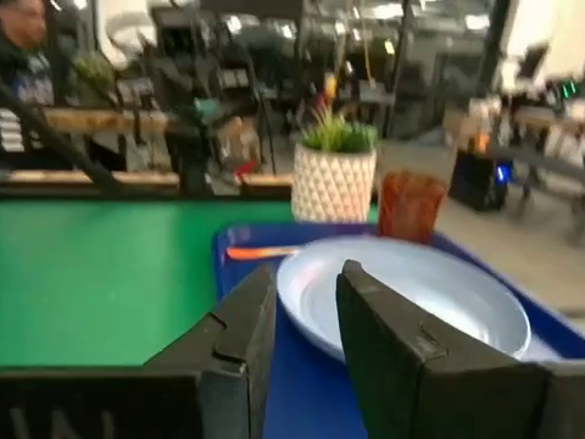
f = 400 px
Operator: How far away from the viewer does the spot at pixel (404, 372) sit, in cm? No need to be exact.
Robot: around 7 cm
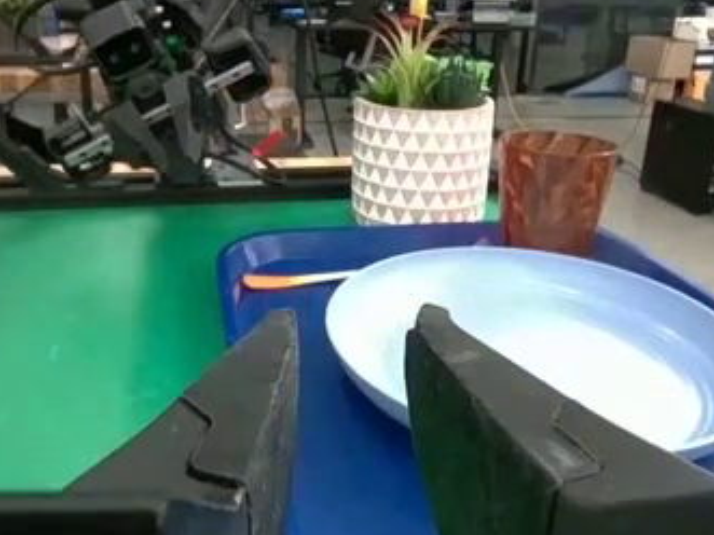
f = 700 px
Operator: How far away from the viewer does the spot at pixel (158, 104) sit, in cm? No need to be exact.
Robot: around 54 cm
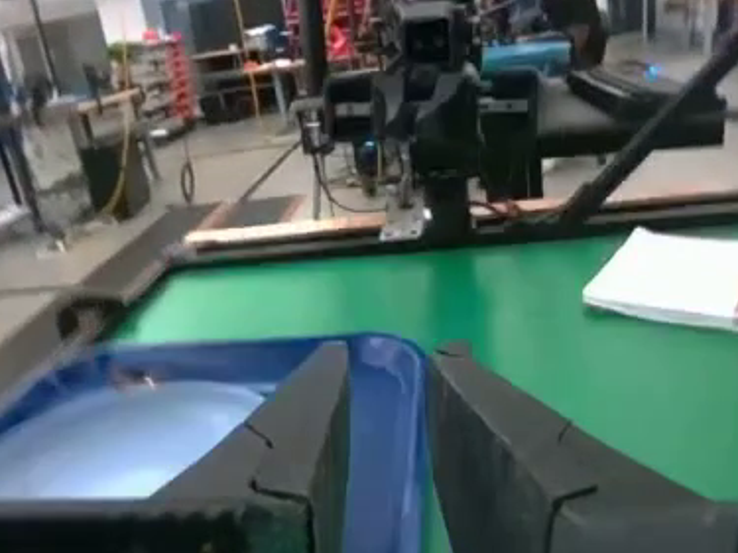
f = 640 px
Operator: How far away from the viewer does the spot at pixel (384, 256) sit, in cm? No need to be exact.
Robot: around 72 cm
